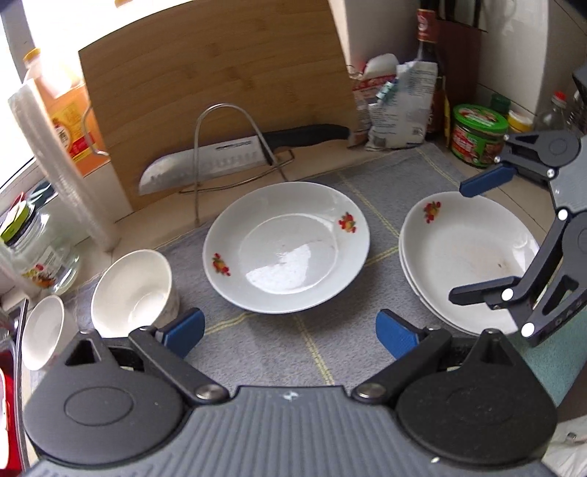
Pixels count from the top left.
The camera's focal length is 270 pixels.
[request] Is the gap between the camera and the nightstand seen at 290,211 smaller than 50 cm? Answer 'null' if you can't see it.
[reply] null
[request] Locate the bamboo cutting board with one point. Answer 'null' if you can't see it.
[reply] 220,91
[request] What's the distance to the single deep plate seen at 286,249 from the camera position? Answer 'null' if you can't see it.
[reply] about 31.3 cm
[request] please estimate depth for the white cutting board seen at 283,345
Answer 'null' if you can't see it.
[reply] null
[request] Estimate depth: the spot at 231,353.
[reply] about 24.7 cm
